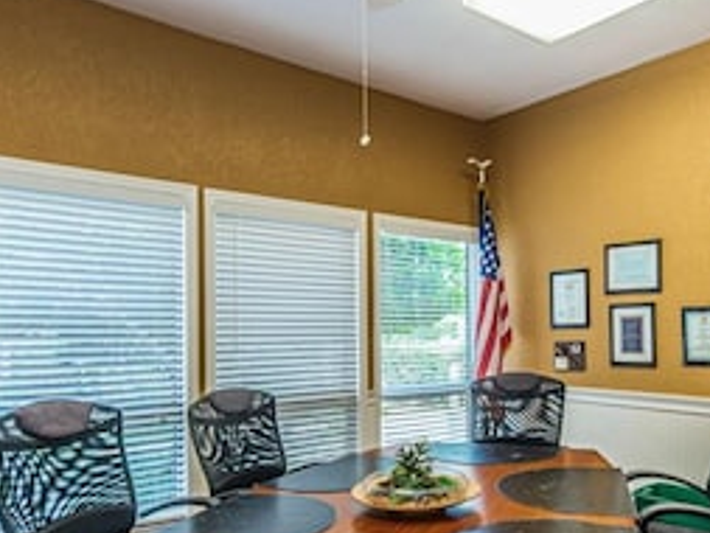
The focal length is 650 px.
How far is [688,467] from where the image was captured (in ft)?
10.9

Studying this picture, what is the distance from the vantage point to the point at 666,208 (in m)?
3.69

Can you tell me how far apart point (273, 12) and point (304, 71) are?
64cm

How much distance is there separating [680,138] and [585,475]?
7.49 ft

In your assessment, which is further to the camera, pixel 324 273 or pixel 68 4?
pixel 324 273

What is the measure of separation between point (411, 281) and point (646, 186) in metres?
1.64

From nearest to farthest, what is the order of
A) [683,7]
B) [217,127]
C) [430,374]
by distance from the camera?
[683,7], [217,127], [430,374]

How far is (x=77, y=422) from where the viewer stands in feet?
7.71

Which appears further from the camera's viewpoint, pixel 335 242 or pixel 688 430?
pixel 335 242

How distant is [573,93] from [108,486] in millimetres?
3626

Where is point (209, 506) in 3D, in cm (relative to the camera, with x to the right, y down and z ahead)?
(-48, 84, 223)

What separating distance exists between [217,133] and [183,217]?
1.70ft

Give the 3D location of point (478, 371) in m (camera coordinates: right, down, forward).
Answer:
(0.90, 0.75, 4.41)

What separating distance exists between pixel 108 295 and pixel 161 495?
3.46 feet

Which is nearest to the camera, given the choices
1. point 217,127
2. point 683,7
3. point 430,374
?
point 683,7

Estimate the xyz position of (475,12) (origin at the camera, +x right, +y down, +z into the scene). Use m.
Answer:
(0.63, -1.22, 3.31)

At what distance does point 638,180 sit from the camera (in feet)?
12.7

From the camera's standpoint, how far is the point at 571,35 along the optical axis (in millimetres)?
3418

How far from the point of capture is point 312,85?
415 centimetres

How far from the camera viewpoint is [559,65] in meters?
3.98

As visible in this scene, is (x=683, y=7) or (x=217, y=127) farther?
(x=217, y=127)

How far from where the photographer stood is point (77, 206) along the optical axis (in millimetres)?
3383

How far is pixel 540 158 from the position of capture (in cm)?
454
